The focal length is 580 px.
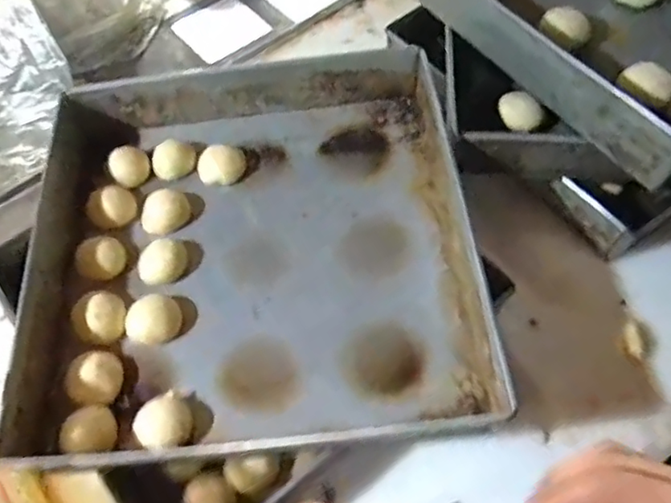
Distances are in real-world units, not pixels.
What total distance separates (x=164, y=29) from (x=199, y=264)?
1.917 meters

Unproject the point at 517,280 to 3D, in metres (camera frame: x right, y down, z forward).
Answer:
(0.198, 0.032, 0.650)

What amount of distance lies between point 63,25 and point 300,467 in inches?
82.00

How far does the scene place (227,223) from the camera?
0.638 metres

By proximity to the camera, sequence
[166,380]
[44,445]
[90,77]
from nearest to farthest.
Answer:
1. [44,445]
2. [166,380]
3. [90,77]

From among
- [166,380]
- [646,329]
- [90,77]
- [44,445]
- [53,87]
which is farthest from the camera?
[90,77]

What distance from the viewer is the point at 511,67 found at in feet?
1.971

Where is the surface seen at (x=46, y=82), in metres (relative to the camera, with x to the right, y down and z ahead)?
(-0.981, -0.574, 1.923)

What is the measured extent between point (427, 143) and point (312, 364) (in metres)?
0.286

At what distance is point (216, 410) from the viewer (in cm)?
52.4

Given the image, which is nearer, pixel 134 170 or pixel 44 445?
pixel 44 445

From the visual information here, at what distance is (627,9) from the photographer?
66.2cm

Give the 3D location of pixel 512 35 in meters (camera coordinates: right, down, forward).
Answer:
(0.169, -0.207, 0.570)

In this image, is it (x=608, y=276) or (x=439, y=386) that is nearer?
(x=439, y=386)

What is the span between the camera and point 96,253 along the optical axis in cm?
58.6

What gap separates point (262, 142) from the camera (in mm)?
705

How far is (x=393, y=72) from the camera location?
651 mm

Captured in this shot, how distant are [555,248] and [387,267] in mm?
213

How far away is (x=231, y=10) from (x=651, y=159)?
2.237 metres

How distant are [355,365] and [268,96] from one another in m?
0.330

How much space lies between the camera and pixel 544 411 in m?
0.591

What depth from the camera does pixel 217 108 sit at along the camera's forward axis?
68.3cm

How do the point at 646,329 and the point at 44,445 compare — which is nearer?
the point at 44,445
